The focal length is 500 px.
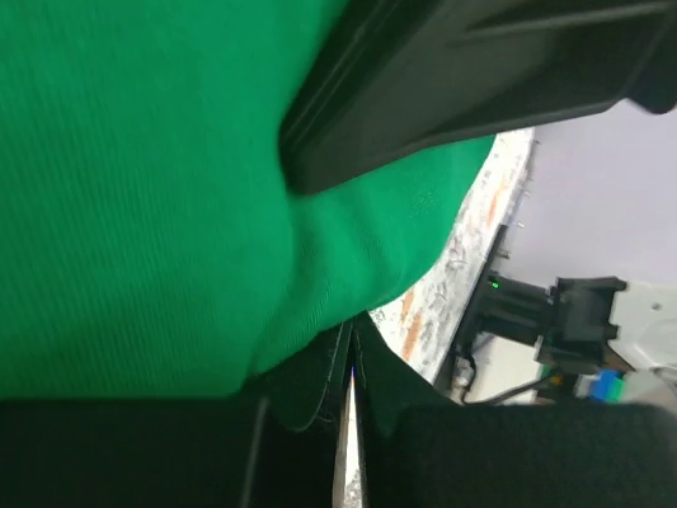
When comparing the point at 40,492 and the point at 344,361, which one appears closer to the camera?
the point at 40,492

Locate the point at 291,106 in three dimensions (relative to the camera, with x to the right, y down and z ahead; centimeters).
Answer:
(-0.8, -2.6, 8.8)

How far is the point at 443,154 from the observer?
14.5 cm

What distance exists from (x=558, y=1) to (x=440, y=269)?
8.67 inches

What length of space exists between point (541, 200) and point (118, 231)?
75.9cm

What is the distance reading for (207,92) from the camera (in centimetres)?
7.1

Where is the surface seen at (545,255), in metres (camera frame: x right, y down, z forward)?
(0.338, 0.003, 0.801)

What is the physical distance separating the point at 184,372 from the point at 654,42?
0.371ft

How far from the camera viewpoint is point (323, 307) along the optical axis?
0.104m

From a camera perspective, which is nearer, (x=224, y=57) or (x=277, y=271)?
(x=224, y=57)

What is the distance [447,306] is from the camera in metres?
0.364

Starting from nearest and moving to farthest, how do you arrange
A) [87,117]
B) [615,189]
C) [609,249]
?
[87,117] < [615,189] < [609,249]

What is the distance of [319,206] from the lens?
0.101 metres

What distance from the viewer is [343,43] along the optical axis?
0.084 meters

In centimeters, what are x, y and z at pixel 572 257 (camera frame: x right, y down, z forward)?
(37.3, 0.5, 78.2)

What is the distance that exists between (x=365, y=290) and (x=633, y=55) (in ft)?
0.255

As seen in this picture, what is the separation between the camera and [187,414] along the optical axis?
1.31 inches

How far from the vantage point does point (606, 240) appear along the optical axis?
2.420 feet

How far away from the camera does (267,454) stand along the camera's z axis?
3.6 centimetres

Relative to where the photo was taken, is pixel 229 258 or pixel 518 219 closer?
pixel 229 258

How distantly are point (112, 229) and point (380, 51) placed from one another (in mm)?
50

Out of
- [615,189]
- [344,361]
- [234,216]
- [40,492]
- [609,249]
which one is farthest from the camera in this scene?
[609,249]

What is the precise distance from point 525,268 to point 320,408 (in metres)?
0.827
